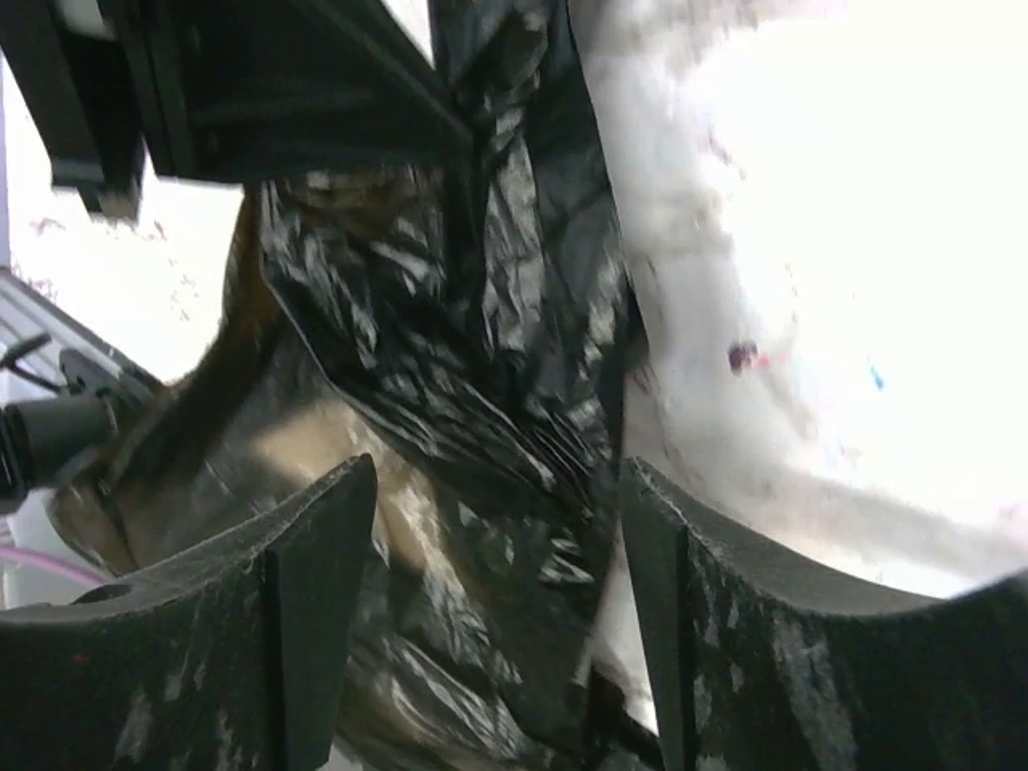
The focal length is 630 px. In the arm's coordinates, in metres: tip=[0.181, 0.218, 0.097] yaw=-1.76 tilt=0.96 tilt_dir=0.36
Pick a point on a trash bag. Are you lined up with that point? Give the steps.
Trash bag: pixel (447, 304)
Where the gripper would land if lowered vertically: (611, 437)
Error right in the picture ≈ -0.050 m
Error up in the picture ≈ 0.042 m
Picture right, in the arm's axes = (cos(yaw), sin(yaw)) = (cos(-1.76), sin(-1.76)) = (-0.188, -0.982)
Picture up, in the arm's axes = (-sin(yaw), cos(yaw)) = (0.982, -0.188)
Move = error right · picture right + error up · picture up = -0.050 · (-0.188, -0.982) + 0.042 · (0.982, -0.188) = (0.051, 0.041) m
New position = tip + move = (0.181, 0.218) + (0.051, 0.041) = (0.232, 0.259) m
Length of the move = √(0.051² + 0.041²) = 0.065 m
Lined up (within 0.02 m)? 0.065 ≥ 0.02, so no
